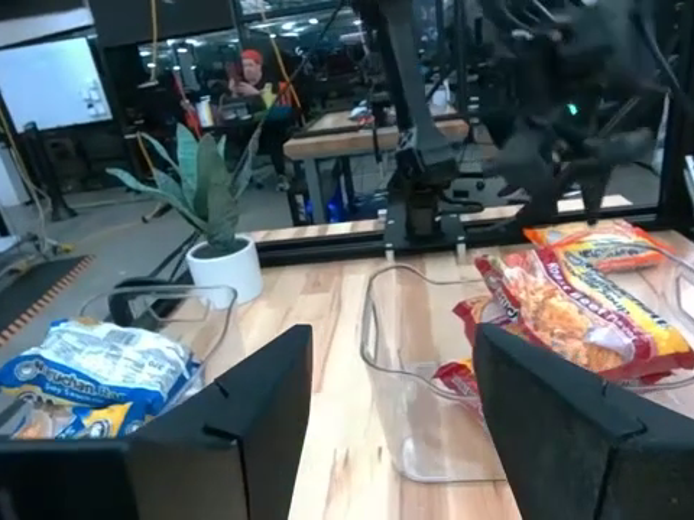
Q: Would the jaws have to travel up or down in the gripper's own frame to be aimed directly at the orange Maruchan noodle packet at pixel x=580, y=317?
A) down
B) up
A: A
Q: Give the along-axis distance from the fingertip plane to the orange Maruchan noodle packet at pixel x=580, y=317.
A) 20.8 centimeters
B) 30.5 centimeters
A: A
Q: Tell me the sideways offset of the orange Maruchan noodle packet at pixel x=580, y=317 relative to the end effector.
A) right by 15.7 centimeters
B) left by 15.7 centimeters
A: A
